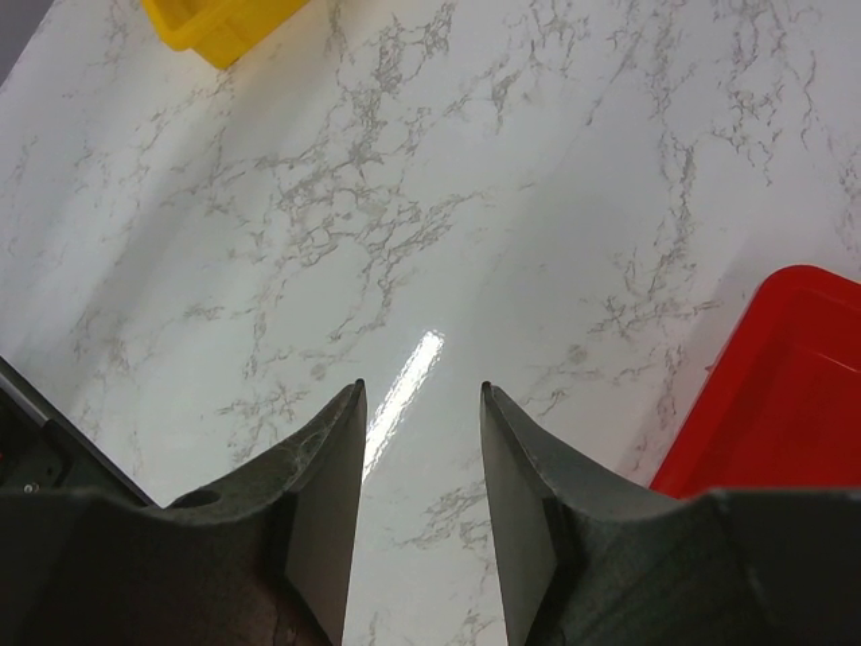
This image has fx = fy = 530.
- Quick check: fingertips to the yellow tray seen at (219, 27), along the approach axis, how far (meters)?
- ~0.396 m
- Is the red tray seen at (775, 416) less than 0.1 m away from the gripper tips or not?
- no
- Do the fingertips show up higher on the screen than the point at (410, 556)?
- yes
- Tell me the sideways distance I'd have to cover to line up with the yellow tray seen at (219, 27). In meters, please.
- left by 0.171 m
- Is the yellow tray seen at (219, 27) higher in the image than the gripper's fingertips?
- yes
